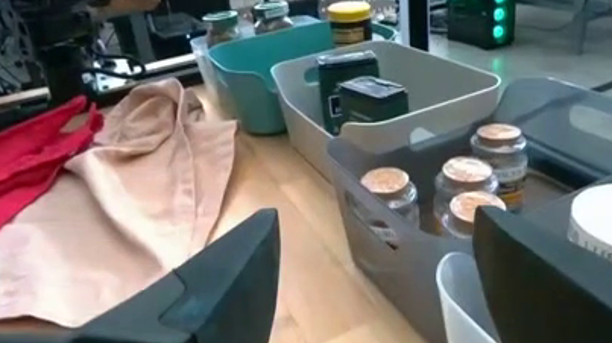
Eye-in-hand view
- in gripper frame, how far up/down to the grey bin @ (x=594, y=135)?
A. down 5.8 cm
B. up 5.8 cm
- A
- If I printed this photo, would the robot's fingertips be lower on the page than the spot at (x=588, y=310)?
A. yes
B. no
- B
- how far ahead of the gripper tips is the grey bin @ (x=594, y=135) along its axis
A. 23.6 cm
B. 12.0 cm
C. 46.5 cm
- A
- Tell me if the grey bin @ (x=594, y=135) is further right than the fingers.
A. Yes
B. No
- A
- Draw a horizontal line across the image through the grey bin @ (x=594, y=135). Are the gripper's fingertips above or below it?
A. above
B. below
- B
